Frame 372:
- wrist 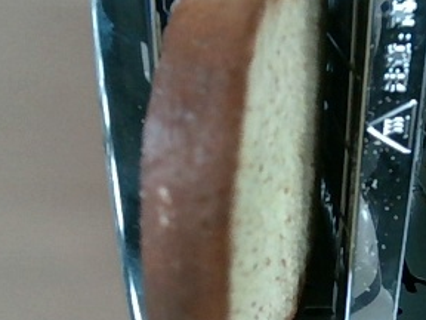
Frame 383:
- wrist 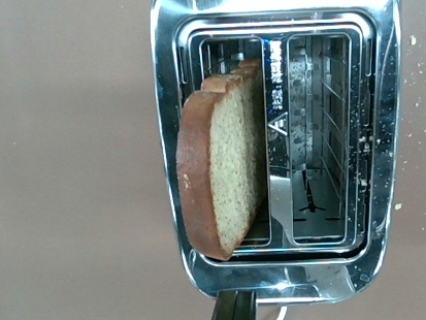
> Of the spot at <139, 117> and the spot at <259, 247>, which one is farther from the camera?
the spot at <139, 117>
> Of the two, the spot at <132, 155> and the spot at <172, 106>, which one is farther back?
the spot at <132, 155>
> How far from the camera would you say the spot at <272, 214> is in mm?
about 268 mm
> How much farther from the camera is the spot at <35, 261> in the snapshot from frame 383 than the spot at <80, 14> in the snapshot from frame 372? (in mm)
204 mm
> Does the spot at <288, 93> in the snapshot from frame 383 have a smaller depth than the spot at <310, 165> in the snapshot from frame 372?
no
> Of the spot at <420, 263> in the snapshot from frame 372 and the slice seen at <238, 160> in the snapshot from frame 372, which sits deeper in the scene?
the spot at <420, 263> in the snapshot from frame 372
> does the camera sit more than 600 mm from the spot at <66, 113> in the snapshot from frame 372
no
